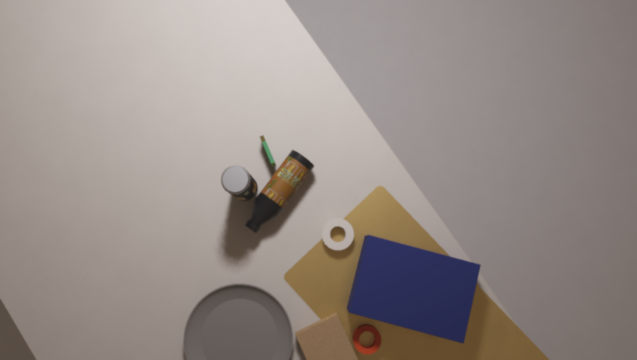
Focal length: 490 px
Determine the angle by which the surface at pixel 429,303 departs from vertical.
90 degrees
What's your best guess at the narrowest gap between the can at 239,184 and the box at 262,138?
1.8 inches
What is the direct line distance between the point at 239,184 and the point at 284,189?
4.3 inches
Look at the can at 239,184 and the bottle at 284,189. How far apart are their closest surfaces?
0.3 inches
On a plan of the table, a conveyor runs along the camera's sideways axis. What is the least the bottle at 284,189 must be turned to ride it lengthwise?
54 degrees
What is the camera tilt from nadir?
8 degrees
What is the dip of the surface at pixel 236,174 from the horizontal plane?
0 degrees
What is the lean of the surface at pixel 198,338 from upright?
72 degrees
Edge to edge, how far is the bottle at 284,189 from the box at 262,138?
0.4 inches
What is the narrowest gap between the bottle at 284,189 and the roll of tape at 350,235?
3.4 inches
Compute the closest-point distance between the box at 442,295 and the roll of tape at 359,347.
0.7 inches
